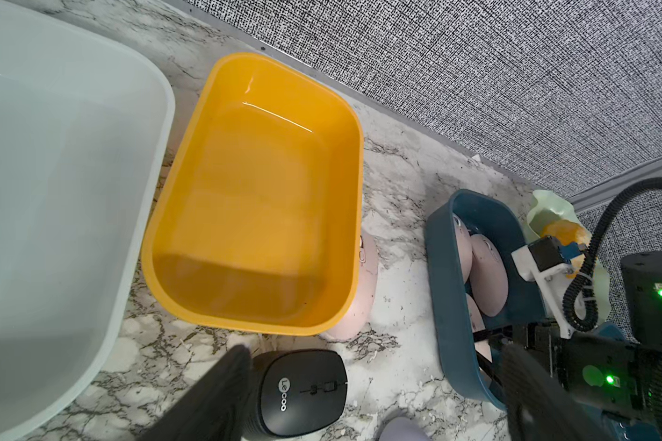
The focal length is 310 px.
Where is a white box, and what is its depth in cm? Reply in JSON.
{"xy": [33, 187], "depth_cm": 22.8}
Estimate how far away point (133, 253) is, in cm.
19.3
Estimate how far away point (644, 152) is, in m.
0.655
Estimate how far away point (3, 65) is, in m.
0.239
